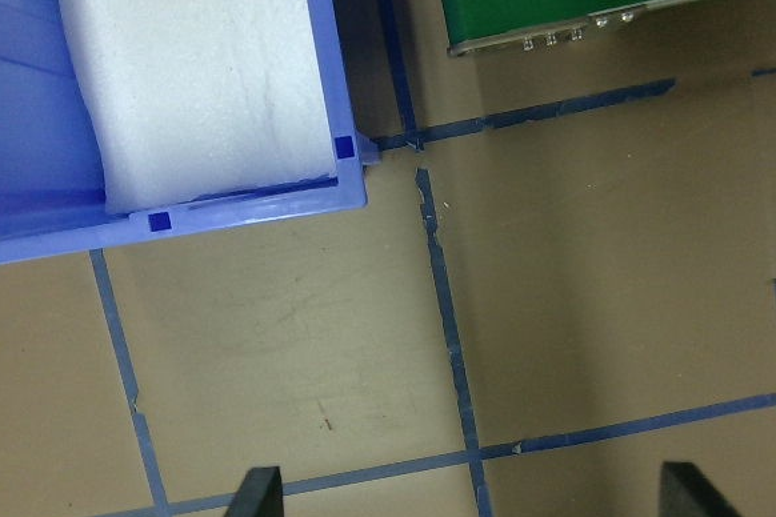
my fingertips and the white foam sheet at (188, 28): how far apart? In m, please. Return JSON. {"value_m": 0.346}
